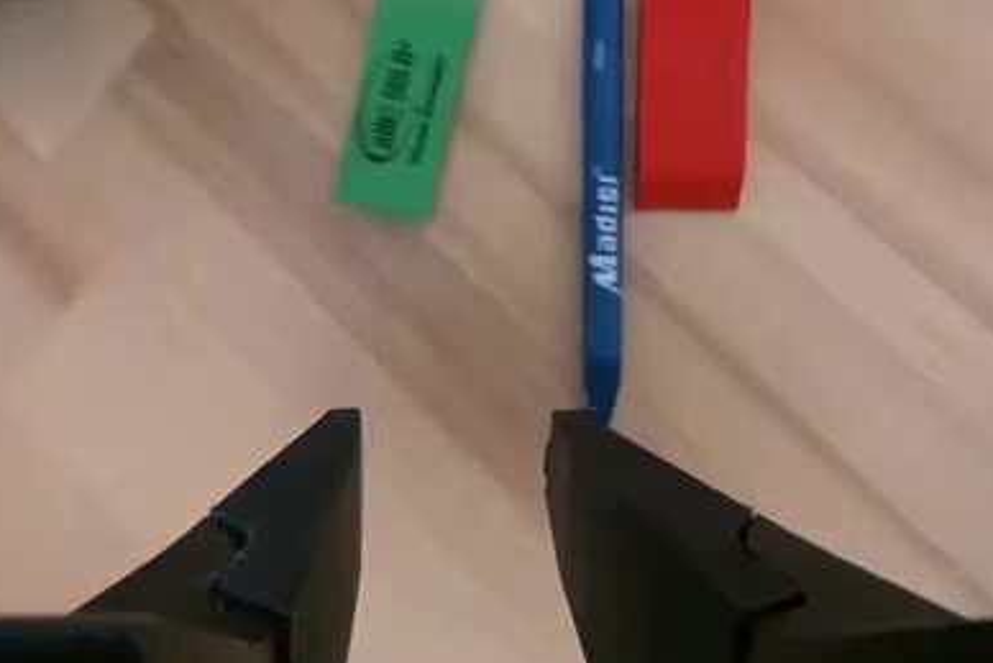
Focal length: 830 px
If I slice the image with a vertical cut through the gripper, which piece, right or left, would not contain the red eraser at pixel (694, 42)?
Answer: left
From the camera's perspective, is 'to the left of the red eraser at pixel (694, 42)' a wrong description of where the green eraser at pixel (410, 103) is?
Answer: no
